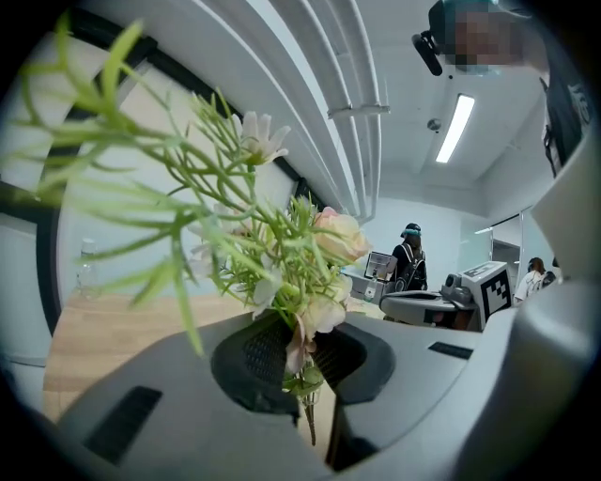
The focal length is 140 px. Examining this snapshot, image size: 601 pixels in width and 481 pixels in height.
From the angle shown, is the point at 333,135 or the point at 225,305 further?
the point at 333,135

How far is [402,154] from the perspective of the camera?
87.13 inches

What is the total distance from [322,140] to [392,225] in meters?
2.342

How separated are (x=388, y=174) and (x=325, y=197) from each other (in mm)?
2160

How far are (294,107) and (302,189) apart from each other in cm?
82.4

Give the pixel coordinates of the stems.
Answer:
(302, 380)

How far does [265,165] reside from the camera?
1110 millimetres

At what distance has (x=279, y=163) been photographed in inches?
47.96

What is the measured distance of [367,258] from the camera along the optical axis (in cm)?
239.5

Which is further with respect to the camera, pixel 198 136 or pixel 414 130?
pixel 414 130

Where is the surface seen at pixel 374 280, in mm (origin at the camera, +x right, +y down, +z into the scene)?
(519, 296, 895)

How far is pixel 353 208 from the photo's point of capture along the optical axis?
2.519 m

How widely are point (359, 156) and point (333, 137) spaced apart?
0.303 meters

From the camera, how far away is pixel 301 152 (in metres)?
1.057

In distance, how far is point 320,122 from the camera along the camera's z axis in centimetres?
92.5

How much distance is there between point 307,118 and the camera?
91.1cm

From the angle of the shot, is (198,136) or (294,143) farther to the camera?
(294,143)

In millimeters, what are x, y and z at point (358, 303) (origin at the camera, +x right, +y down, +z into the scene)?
(413, 465, 902)
